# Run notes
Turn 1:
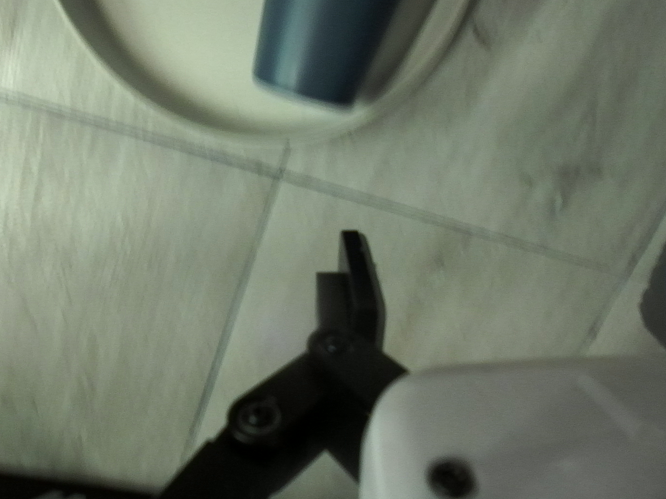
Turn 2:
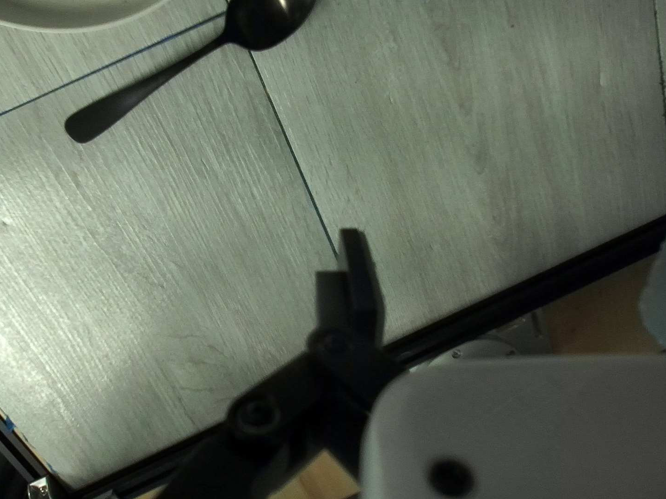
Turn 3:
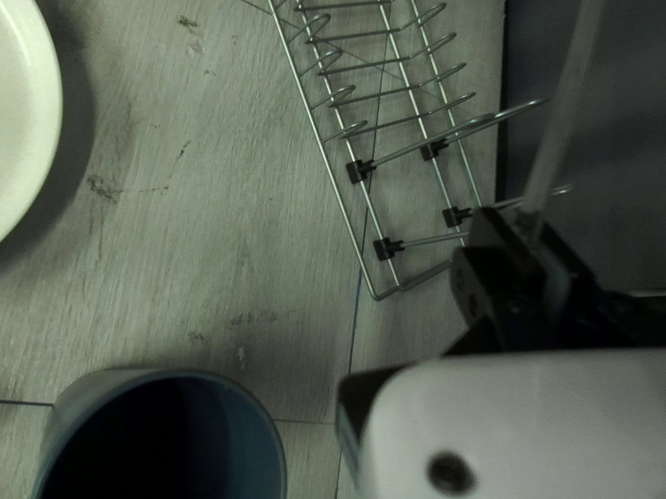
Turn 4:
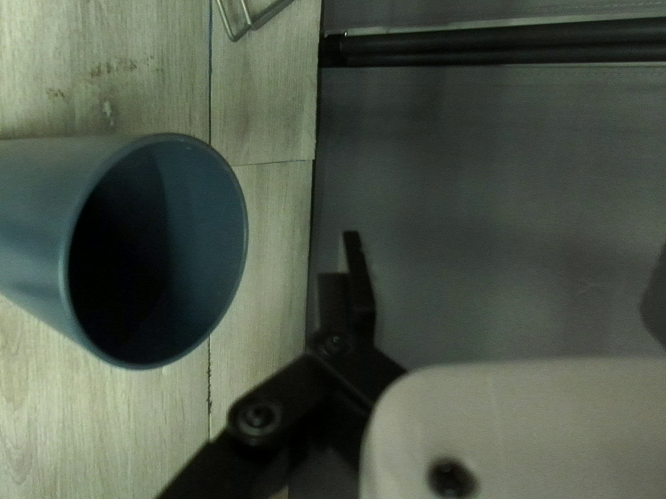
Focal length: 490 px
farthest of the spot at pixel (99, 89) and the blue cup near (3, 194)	the spot at pixel (99, 89)
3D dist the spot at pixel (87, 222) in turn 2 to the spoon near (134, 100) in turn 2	10 cm
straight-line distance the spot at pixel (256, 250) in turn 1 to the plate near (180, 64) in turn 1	14 cm
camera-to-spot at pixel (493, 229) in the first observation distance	39 cm
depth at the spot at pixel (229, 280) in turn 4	22 cm
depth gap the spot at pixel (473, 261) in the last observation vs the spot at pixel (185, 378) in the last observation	11 cm
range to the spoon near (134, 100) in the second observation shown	34 cm
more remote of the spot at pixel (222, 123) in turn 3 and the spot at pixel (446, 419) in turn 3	the spot at pixel (222, 123) in turn 3
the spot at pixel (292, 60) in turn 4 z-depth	47 cm
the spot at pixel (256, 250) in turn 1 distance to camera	37 cm
